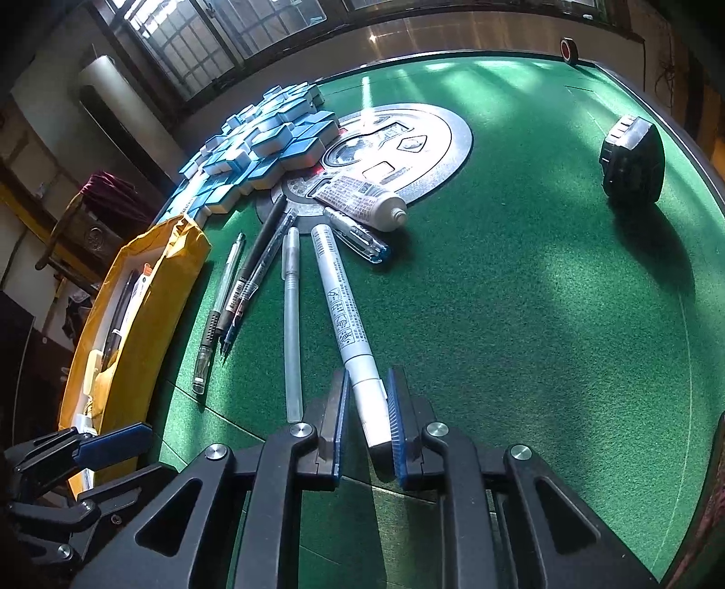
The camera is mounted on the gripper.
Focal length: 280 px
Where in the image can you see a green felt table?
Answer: [521, 317]
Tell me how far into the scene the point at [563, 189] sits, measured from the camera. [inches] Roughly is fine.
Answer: 6 inches
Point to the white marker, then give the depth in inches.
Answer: [345, 313], 6 inches
